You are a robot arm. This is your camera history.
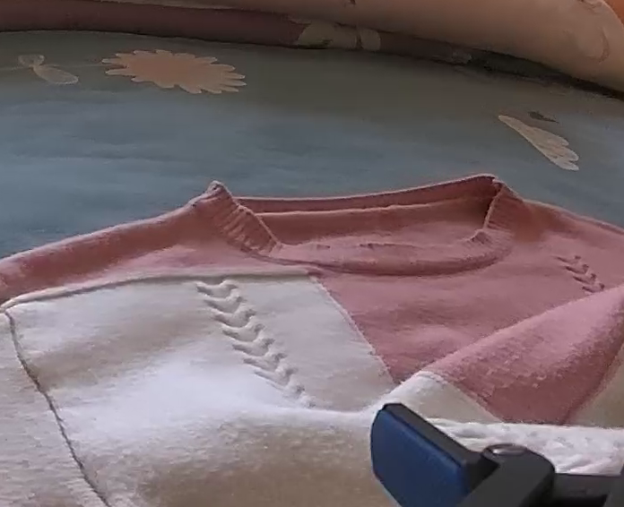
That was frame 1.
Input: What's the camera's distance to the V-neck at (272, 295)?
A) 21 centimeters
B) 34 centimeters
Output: B)
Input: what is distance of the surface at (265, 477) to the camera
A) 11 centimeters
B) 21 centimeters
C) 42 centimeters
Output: B)
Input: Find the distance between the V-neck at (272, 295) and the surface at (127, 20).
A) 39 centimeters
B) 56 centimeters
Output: B)
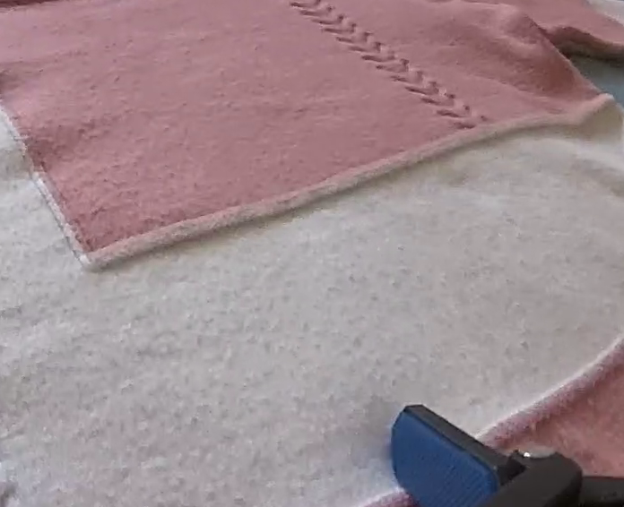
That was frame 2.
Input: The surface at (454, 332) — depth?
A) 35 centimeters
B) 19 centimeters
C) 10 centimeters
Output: B)
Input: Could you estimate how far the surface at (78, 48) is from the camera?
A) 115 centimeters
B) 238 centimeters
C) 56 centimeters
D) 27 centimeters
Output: D)
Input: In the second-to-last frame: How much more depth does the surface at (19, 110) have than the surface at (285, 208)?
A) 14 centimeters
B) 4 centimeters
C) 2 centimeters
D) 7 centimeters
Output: D)
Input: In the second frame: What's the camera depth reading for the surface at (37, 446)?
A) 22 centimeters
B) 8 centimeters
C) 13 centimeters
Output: C)
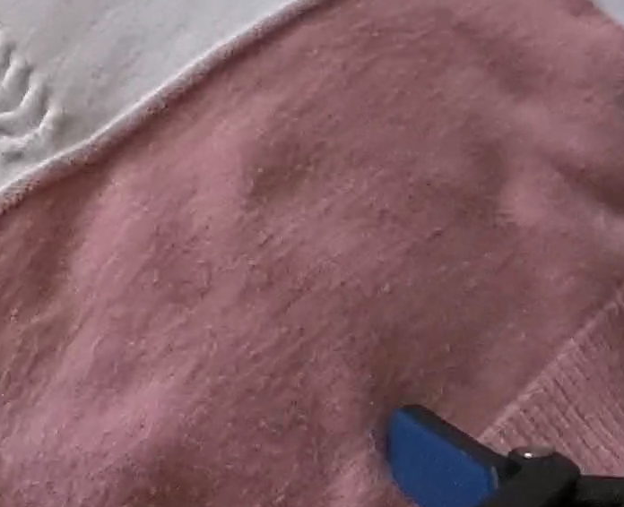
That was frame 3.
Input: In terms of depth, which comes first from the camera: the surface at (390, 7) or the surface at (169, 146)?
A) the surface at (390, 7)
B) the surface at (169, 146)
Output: B)
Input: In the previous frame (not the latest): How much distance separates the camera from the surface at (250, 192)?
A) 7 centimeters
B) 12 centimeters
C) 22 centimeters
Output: C)
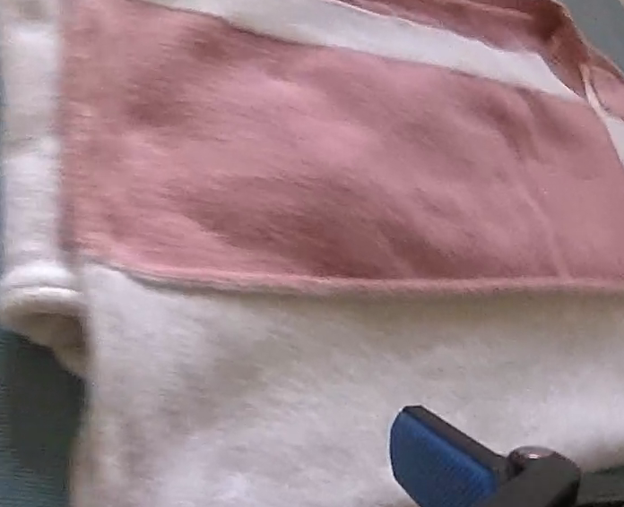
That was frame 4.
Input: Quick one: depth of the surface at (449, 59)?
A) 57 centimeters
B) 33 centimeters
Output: B)
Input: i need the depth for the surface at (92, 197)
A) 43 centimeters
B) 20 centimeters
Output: B)
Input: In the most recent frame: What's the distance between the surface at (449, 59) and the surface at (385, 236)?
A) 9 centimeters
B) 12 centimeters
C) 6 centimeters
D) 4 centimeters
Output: B)
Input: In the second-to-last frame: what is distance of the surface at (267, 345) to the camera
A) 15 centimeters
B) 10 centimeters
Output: A)
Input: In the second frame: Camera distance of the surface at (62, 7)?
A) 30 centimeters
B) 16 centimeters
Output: A)
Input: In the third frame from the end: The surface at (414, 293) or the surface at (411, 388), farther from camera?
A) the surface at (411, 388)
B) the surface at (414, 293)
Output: B)
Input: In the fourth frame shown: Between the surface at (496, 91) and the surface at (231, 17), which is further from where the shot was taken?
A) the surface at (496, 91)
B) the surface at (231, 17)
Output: A)
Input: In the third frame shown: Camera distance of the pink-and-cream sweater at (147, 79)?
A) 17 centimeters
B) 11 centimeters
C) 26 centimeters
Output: A)
